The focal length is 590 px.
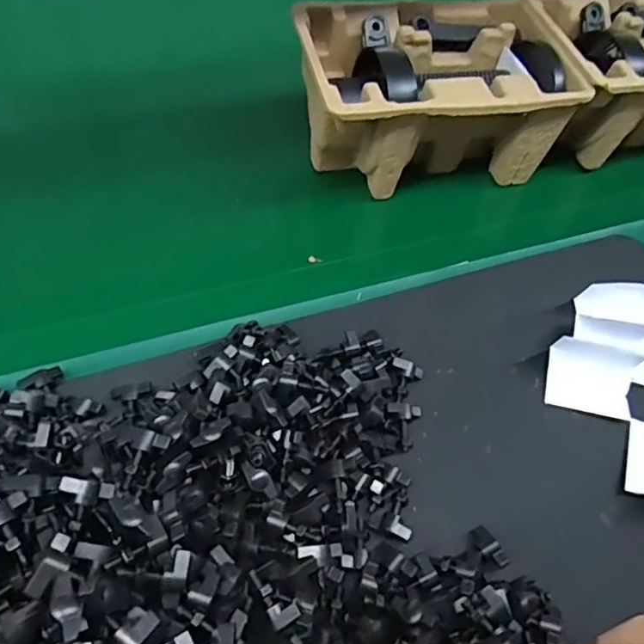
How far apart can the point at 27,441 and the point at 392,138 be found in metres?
0.330

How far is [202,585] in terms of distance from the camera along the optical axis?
293mm

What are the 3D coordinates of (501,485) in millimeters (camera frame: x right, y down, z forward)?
(117, 106, 384)

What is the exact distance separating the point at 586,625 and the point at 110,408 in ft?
1.042

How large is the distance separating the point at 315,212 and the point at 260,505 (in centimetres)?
33.7

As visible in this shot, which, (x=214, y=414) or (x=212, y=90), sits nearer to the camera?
(x=214, y=414)

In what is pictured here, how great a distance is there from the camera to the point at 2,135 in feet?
3.167

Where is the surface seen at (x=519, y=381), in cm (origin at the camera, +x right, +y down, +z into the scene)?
(14.5, 4.4, 43.0)

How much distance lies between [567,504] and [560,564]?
0.129 feet

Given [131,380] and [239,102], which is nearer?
[131,380]

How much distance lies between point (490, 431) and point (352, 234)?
0.870ft

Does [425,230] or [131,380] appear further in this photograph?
[425,230]

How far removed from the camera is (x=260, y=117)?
1027mm

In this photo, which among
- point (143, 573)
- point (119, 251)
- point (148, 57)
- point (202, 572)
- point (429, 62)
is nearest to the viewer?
point (143, 573)

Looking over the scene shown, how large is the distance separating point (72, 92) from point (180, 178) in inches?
8.45

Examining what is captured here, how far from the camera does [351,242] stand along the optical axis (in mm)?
598

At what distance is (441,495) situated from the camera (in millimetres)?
375

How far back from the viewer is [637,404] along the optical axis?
42.4 centimetres

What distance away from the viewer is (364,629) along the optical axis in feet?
0.991

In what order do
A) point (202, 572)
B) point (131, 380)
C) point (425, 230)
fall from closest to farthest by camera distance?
point (202, 572), point (131, 380), point (425, 230)

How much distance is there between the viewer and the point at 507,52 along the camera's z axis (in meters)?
0.509

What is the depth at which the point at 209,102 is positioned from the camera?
1003mm

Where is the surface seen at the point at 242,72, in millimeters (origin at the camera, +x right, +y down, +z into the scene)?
(-134, -424, 998)
